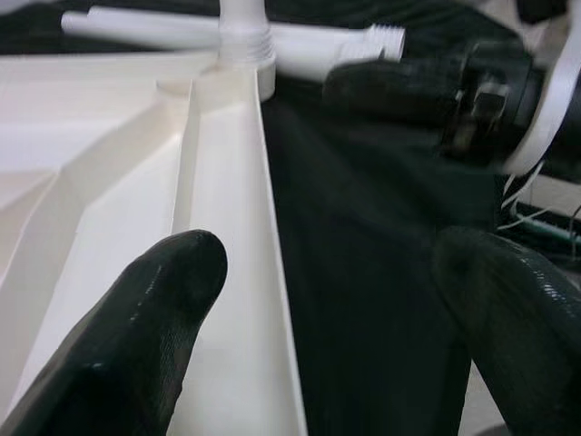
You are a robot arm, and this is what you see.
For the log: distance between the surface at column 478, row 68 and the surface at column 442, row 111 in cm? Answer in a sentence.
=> The segment joining the surface at column 478, row 68 and the surface at column 442, row 111 has a length of 2.4cm.
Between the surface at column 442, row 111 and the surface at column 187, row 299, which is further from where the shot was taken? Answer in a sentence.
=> As for the surface at column 187, row 299 and the surface at column 442, row 111, the farther away is the surface at column 442, row 111.
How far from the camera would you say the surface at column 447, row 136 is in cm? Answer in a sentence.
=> The distance between the lens and the surface at column 447, row 136 is 18.7cm.
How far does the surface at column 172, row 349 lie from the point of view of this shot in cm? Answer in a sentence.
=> The z-distance from the camera to the surface at column 172, row 349 is 7.0cm.
